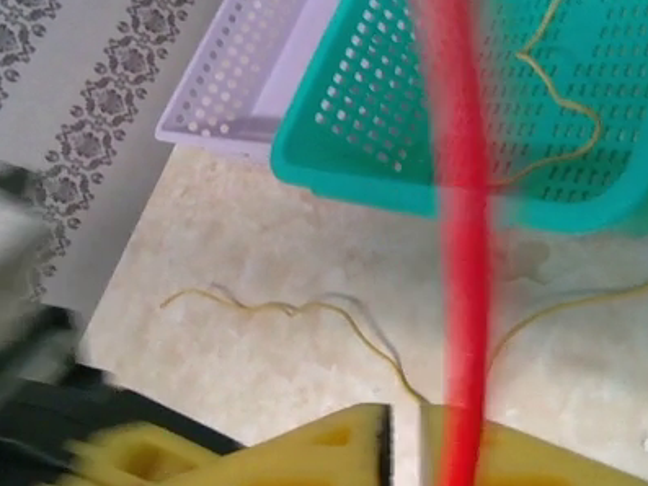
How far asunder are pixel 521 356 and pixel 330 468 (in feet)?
1.02

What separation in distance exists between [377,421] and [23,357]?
0.13m

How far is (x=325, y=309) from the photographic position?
1.613 ft

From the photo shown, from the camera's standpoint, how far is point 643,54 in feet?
1.21

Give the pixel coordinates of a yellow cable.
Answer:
(549, 83)

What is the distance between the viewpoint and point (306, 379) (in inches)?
18.80

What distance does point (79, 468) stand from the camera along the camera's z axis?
15.4cm

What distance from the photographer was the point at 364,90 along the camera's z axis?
0.45 meters

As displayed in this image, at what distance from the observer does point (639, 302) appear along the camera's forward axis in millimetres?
323

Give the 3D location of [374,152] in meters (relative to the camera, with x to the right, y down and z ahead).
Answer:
(0.037, -0.065, 0.458)

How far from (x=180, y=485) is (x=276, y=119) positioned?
0.59 metres

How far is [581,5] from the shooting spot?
41.9cm

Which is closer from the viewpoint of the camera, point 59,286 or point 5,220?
point 5,220

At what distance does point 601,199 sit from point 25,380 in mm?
204

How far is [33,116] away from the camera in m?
0.75

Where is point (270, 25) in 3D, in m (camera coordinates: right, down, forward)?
(-0.057, -0.231, 0.676)

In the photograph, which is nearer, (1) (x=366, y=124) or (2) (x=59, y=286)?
(1) (x=366, y=124)

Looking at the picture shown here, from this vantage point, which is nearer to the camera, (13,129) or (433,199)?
(433,199)
